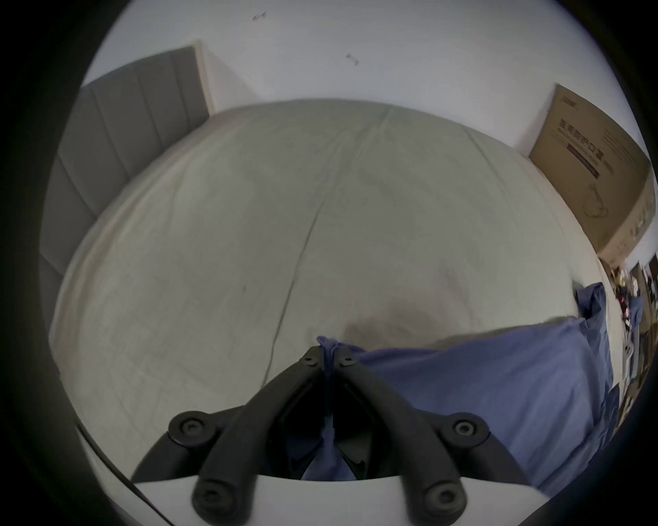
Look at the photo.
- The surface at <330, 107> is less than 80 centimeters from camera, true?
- yes
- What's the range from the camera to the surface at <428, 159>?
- around 28.1 centimeters
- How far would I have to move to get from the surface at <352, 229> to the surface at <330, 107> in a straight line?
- around 52.6 centimeters
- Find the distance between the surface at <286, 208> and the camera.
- around 20.2 centimeters
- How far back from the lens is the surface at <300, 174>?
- around 23.8 centimeters
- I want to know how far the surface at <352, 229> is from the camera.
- around 18.5 centimeters
